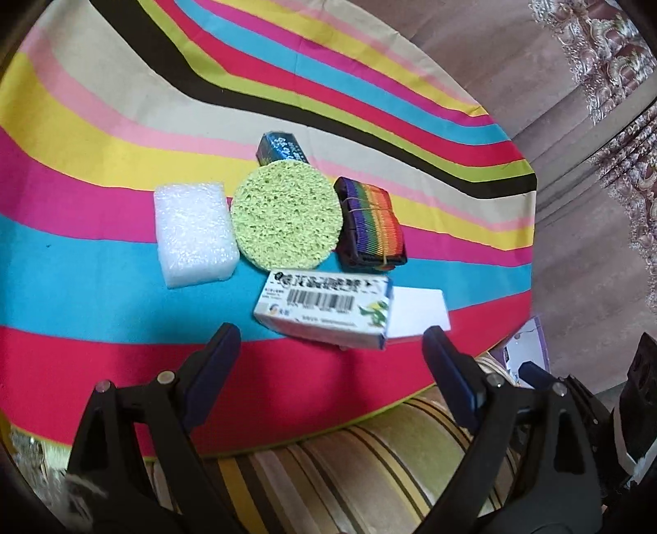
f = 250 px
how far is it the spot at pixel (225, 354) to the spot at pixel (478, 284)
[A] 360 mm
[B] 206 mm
[A]
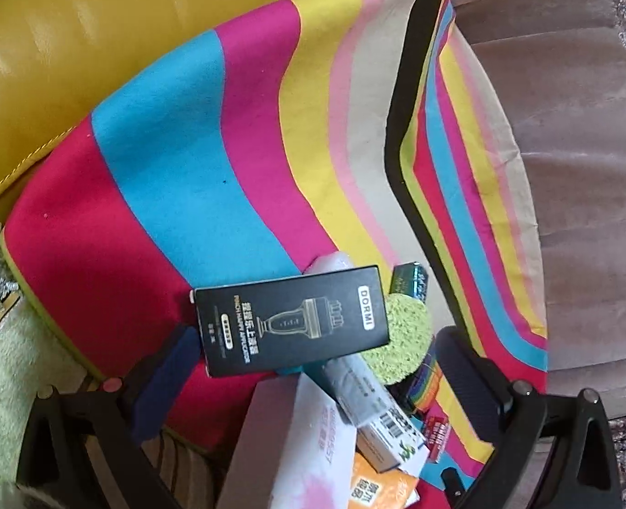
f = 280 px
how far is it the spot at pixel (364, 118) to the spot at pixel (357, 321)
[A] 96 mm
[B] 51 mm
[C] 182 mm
[C]
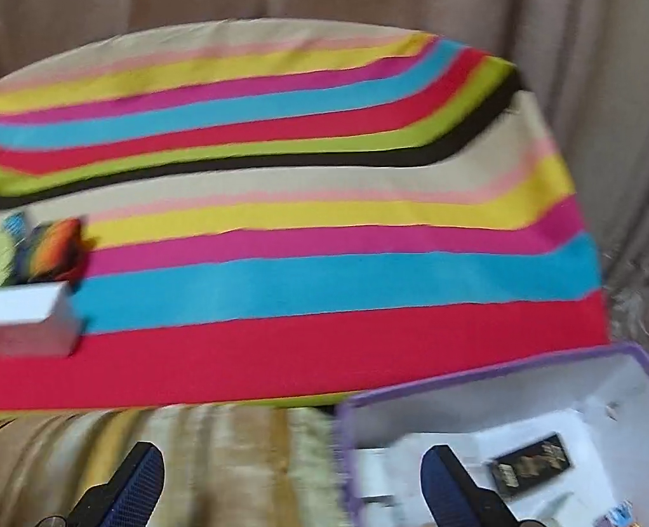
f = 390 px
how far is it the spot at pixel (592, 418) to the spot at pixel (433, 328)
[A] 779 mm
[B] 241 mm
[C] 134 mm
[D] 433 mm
[B]
